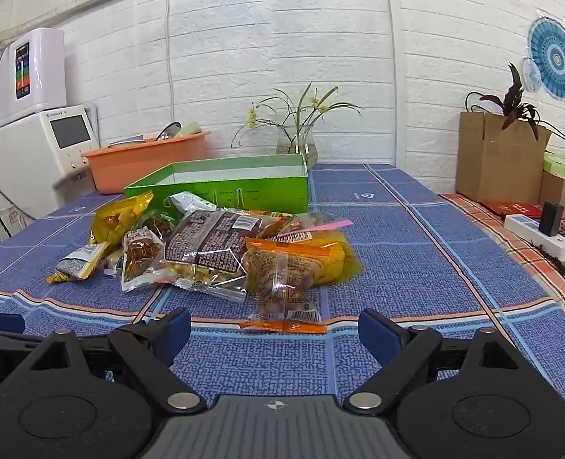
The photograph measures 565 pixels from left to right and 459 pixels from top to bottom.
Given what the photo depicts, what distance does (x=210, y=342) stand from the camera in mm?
222

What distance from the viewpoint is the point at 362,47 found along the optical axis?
746 mm

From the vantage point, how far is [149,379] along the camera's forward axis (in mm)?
60

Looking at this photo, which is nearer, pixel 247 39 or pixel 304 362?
pixel 304 362

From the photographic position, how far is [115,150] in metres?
0.623

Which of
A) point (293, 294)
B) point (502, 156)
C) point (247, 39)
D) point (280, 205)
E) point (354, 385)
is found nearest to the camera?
point (354, 385)

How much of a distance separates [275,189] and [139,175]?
416 millimetres

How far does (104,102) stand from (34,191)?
0.370 metres

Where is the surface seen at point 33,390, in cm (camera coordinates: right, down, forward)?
(-5.4, 3.5, 4.4)

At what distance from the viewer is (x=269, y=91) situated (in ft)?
2.683

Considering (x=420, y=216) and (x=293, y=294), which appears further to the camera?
(x=420, y=216)

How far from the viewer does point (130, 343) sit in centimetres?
7.6

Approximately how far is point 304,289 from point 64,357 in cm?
18.2

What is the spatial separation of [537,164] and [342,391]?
908 millimetres

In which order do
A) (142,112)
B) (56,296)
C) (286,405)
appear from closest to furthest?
1. (286,405)
2. (56,296)
3. (142,112)

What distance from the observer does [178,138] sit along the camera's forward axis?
0.631 meters

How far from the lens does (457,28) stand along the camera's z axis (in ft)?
2.234

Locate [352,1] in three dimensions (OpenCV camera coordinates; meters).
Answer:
(0.204, -0.652, 0.692)

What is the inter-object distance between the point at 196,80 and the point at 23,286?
73.9 centimetres

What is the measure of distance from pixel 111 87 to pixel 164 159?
46.1 centimetres

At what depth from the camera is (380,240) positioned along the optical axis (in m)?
0.376

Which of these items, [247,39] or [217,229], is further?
[247,39]

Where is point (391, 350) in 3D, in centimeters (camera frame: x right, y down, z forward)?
(3.8, 4.1, 9.6)
